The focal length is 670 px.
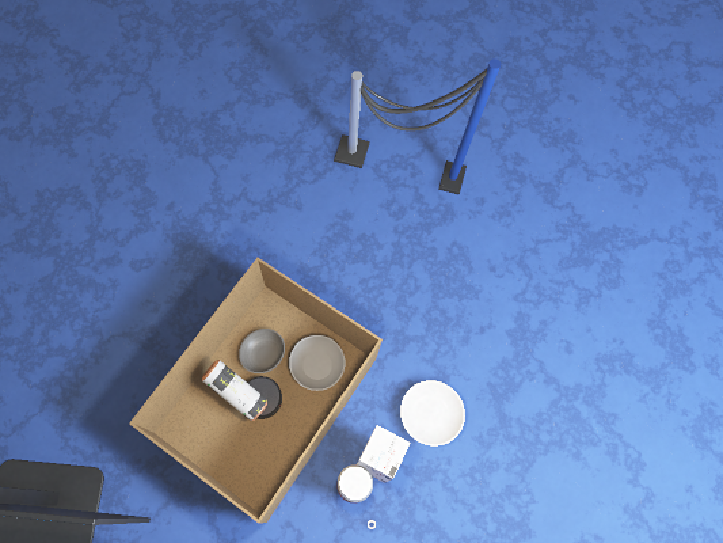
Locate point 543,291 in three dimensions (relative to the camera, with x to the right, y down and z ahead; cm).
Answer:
(40.3, 4.3, 153.7)

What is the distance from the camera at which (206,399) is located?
141.5 cm

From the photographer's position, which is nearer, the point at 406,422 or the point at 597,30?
the point at 406,422

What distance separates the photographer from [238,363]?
4.740ft

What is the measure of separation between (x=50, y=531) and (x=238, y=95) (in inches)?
42.15

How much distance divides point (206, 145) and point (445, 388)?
0.805 m

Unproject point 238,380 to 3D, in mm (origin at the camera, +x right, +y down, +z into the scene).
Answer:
(-246, 217, 1329)

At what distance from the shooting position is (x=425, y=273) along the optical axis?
60.54 inches

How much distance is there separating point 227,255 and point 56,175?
1.558 feet

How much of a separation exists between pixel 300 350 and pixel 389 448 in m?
0.323

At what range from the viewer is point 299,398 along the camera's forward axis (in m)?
1.427

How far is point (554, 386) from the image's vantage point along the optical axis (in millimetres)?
1467

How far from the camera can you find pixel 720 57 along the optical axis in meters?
1.773

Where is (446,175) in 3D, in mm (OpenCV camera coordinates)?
(200, -227, 1607)

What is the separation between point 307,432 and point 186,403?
0.262 m

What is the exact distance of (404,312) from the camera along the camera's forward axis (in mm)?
1504

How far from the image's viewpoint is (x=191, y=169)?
1599mm

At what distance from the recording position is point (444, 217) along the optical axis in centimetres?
158.6

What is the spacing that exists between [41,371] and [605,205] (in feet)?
4.362
